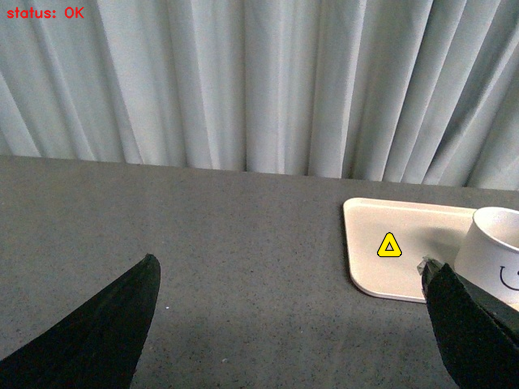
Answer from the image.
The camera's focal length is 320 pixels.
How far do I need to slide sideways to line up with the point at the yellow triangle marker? 7.6 inches to the right, more or less.
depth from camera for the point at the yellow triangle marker It's roughly 19.5 inches from the lens.
